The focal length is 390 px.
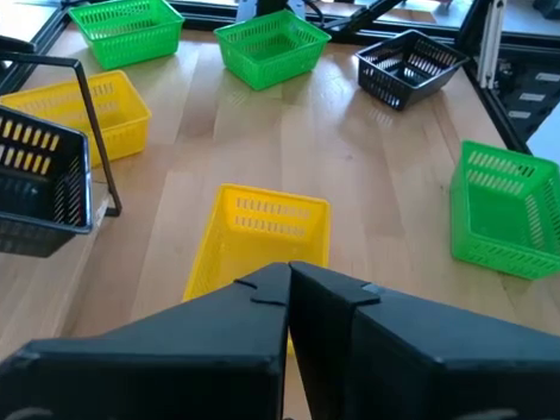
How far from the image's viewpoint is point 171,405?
0.036 meters

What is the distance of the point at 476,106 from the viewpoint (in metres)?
0.662

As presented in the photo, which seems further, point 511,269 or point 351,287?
point 511,269

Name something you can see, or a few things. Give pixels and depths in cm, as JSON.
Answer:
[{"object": "yellow basket", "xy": [268, 227], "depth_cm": 42.4}]

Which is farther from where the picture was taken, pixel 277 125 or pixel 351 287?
pixel 277 125

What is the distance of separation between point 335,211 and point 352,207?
23 mm

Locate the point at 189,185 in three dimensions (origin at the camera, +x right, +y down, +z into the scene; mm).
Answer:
(-109, -30, 454)

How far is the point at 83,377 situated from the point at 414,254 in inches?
17.65

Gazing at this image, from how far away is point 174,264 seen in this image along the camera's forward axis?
38.6 centimetres

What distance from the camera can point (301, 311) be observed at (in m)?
0.087

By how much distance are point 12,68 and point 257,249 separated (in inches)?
18.67

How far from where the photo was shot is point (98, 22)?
67.8cm

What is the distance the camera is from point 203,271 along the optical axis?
0.343 meters

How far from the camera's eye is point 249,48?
0.652m

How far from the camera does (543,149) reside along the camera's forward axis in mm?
1854

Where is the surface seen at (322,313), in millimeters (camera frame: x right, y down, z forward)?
(8, 20, 75)

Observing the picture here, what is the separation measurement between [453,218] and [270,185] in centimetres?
22.3

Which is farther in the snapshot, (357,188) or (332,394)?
(357,188)
